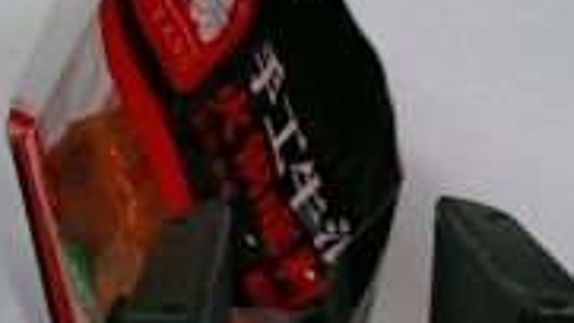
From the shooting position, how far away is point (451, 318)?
0.308ft

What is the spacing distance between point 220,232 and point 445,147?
179 millimetres

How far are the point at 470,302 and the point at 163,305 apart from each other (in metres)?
0.04

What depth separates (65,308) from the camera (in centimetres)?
19.9

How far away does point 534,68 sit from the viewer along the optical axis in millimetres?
284

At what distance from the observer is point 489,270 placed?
0.08 m

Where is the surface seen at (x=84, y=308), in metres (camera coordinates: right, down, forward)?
(-0.057, 0.042, 0.191)

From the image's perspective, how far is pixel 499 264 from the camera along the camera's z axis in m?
0.08

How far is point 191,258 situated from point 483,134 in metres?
0.20

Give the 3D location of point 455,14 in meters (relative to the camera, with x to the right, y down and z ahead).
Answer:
(0.077, -0.067, 0.322)

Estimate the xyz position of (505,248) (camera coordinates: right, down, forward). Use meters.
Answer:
(0.028, 0.011, 0.087)

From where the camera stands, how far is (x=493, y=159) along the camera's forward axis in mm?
249

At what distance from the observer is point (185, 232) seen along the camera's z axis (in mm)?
93

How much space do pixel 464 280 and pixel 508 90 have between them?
0.663ft

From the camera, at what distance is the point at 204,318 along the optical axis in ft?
0.24

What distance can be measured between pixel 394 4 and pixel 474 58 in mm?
58

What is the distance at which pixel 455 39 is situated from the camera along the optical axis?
0.31 meters
